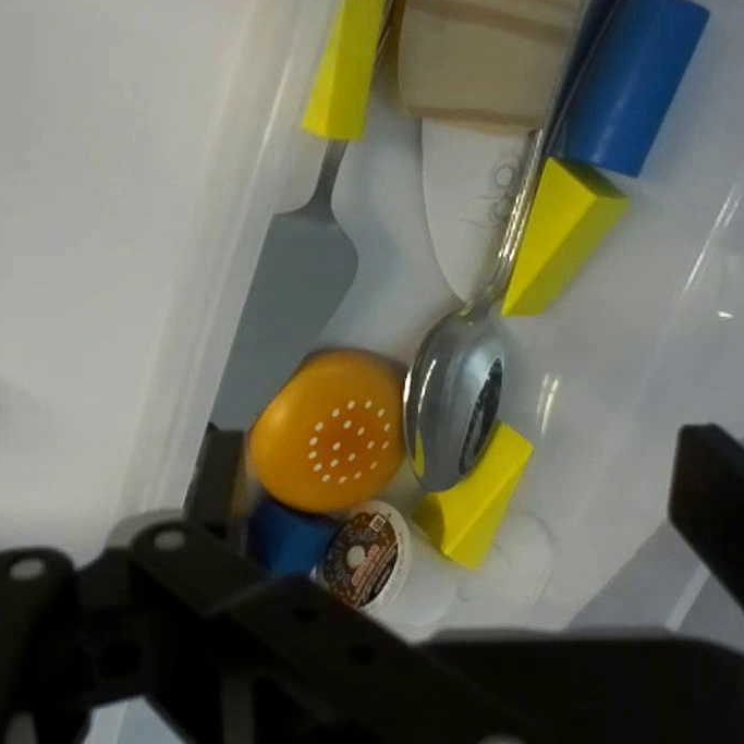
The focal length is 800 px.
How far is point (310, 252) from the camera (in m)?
0.309
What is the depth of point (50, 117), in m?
0.258
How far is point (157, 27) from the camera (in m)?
0.259
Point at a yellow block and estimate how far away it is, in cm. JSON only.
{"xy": [478, 494], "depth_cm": 36.8}
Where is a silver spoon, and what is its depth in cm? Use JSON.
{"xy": [456, 395], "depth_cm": 34.4}
